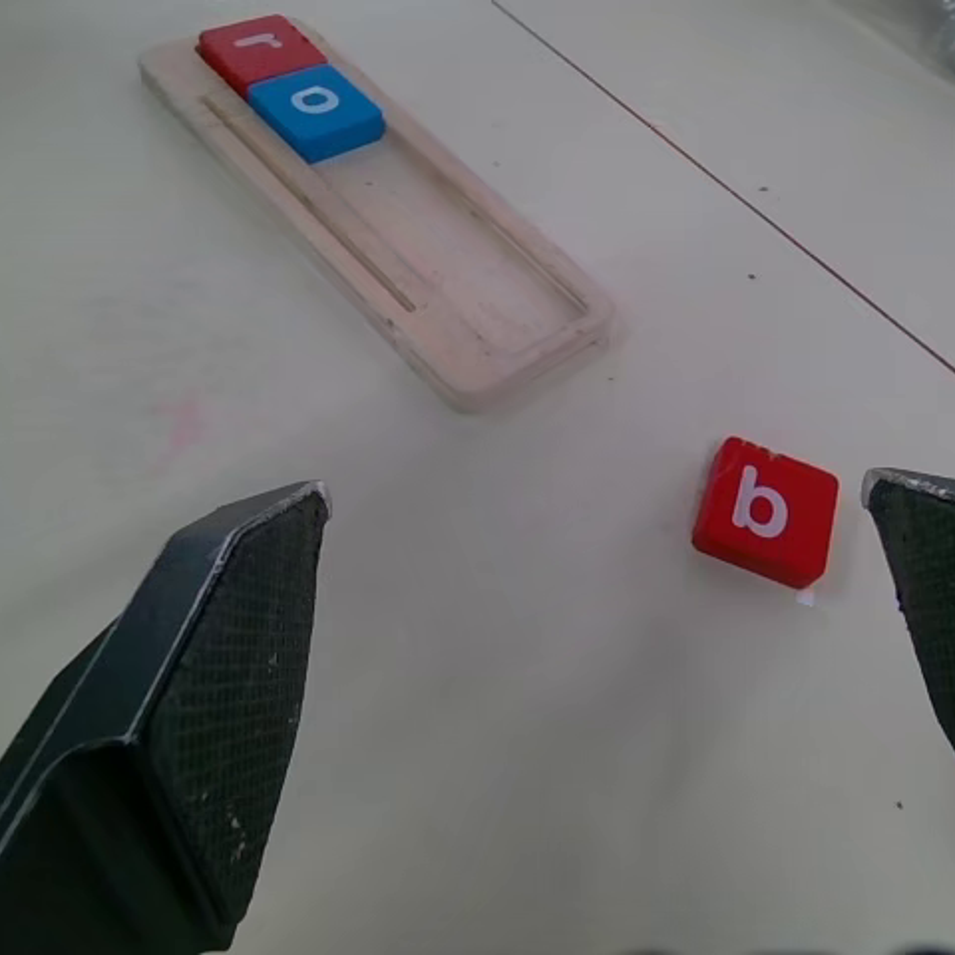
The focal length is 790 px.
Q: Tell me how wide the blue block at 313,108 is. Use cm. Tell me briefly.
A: 3.3 cm, roughly.
